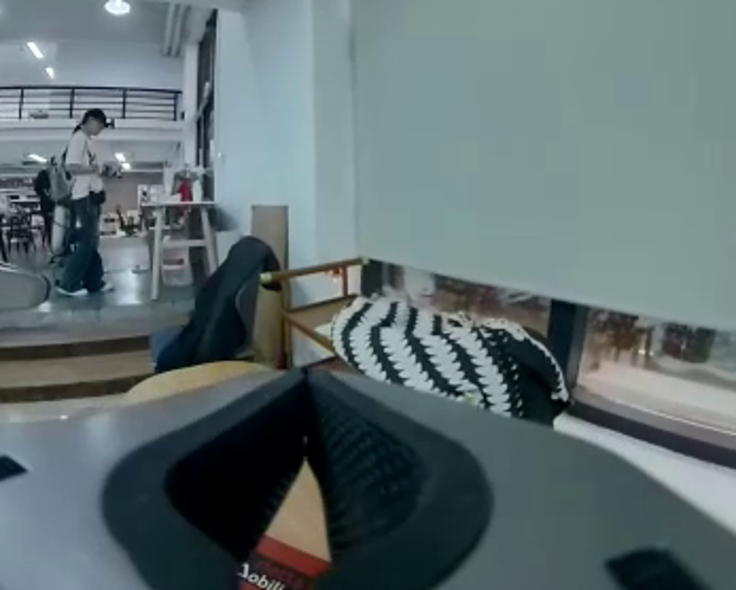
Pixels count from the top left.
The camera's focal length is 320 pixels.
- the depth at the spot at pixel (291, 115) (cm)? Round it.
= 137
- the depth at the spot at pixel (563, 206) (cm)? Round it.
= 73
- the depth at the spot at pixel (308, 111) (cm)? Round it.
= 123
- the depth at the spot at pixel (499, 385) (cm)? Round it.
= 54
- the depth at the spot at pixel (317, 204) (cm)? Round it.
= 131
- the depth at the spot at pixel (463, 145) (cm)? Round it.
= 91
